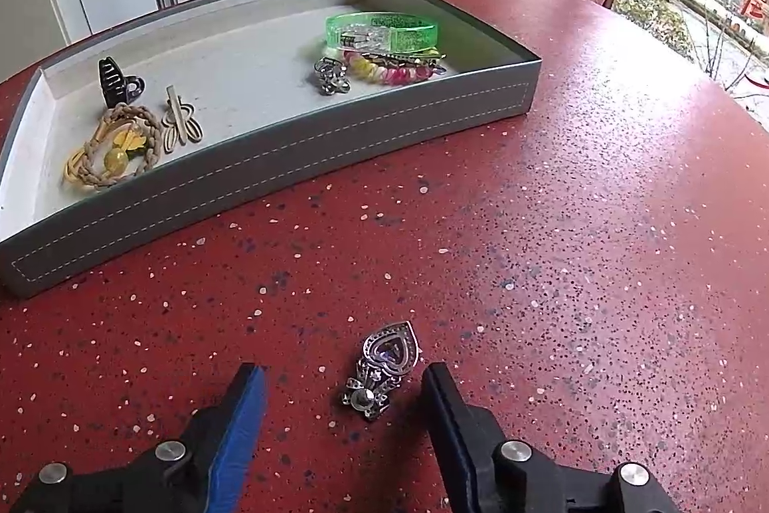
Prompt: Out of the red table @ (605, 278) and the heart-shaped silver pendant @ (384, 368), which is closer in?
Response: heart-shaped silver pendant

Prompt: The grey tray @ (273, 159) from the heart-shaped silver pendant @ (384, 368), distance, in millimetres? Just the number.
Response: 94

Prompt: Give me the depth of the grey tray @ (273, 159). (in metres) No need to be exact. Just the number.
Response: 0.16

